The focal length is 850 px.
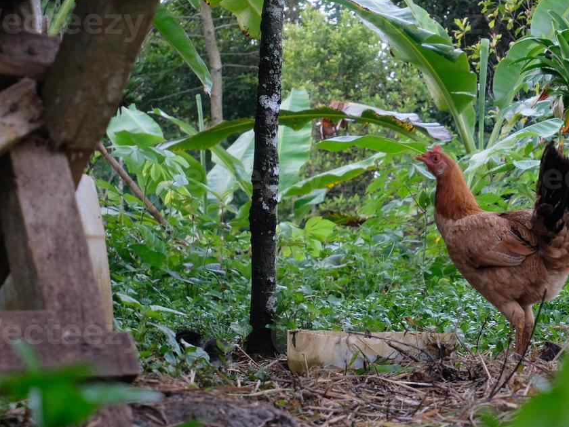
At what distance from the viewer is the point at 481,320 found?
508cm

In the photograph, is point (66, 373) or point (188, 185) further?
point (188, 185)

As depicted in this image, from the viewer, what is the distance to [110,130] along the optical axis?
9102 millimetres

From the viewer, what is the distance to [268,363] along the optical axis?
377 centimetres

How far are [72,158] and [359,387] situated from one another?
5.17 feet

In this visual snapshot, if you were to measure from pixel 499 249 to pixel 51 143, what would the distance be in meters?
3.23

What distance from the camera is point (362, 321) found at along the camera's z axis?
4.55 meters

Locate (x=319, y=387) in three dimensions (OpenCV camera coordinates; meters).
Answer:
(0.13, 0.66, 3.23)

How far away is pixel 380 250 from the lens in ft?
23.9

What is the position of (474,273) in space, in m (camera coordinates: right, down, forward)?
(1.10, 0.35, 4.90)

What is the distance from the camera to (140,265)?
18.2 ft

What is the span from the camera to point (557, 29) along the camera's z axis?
261 inches

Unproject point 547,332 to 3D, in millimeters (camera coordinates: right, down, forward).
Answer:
(1478, 668, 4723)

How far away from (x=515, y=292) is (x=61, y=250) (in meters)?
3.30

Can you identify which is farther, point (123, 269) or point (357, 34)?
point (357, 34)

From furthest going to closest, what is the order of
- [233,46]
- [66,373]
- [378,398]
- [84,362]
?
[233,46] → [378,398] → [84,362] → [66,373]

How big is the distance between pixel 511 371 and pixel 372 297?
2.35 m

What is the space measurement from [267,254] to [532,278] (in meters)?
1.62

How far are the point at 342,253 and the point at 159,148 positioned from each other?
1727 millimetres

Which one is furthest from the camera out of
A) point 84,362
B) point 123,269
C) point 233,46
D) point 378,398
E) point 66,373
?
point 233,46

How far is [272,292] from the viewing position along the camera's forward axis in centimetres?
408

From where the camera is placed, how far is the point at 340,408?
291cm

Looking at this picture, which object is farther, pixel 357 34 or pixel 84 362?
pixel 357 34
